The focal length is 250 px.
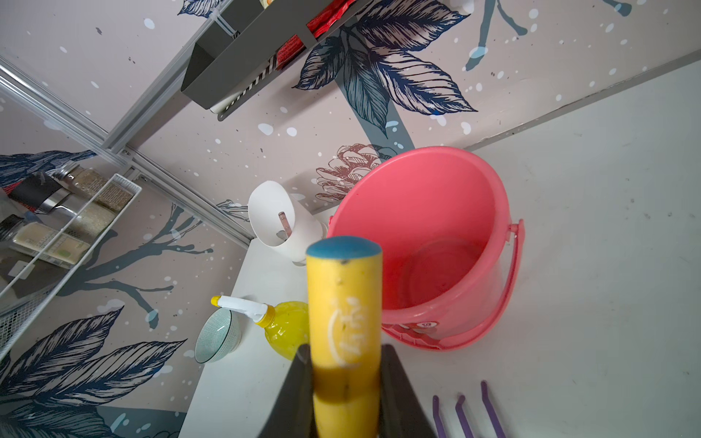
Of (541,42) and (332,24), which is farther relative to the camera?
(541,42)

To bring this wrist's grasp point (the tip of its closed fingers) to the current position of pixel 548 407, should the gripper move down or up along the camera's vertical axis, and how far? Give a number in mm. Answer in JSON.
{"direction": "down", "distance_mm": 140}

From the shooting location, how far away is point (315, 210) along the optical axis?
0.756 m

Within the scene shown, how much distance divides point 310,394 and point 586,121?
0.568 metres

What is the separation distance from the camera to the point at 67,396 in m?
0.463

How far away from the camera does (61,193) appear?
47.7 centimetres

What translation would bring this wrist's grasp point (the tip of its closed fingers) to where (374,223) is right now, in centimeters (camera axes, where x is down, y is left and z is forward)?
(-4.1, -3.3, 27.3)

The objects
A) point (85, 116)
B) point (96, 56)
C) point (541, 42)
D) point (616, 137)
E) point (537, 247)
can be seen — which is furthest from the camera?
point (85, 116)

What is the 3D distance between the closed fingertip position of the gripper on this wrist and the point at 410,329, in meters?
0.219

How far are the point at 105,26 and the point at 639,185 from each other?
0.884 m

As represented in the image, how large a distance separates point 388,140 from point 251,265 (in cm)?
51.6

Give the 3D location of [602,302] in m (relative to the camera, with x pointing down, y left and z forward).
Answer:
(0.094, -0.291, 0.284)

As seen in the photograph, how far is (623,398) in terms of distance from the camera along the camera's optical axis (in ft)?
0.787

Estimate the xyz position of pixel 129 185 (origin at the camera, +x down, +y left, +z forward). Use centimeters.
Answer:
(-6.3, 49.3, 54.2)

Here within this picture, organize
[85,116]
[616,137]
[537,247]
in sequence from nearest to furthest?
1. [537,247]
2. [616,137]
3. [85,116]

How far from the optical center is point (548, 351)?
28.7 centimetres

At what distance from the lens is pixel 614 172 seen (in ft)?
1.149

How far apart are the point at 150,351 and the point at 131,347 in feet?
0.135

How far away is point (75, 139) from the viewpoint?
556 mm

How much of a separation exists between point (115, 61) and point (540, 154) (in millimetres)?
818

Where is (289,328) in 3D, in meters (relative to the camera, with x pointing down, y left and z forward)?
(0.165, 0.098, 0.388)

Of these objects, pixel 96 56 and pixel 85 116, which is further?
pixel 85 116

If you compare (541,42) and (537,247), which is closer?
(537,247)

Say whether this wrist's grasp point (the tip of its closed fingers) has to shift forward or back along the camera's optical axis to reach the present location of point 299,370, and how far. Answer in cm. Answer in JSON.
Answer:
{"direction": "back", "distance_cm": 1.7}

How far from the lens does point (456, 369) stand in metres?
0.324

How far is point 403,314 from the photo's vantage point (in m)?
0.214

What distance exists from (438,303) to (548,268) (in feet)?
0.762
